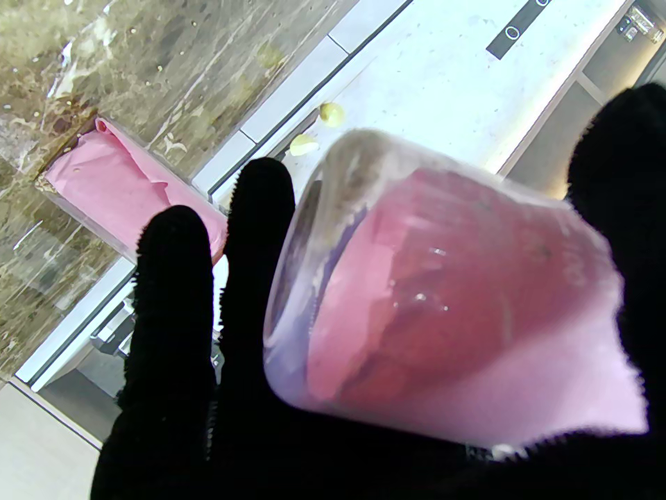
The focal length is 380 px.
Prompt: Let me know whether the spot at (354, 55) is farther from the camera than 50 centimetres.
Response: yes

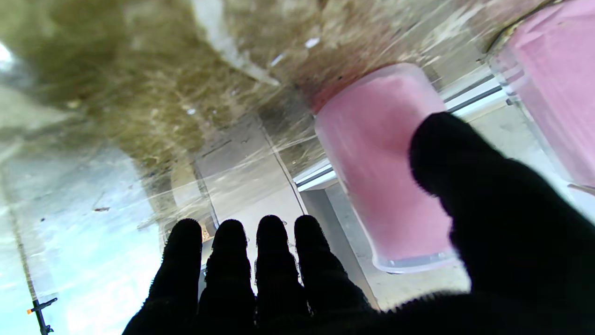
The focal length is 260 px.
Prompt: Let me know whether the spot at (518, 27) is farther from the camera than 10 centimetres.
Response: yes

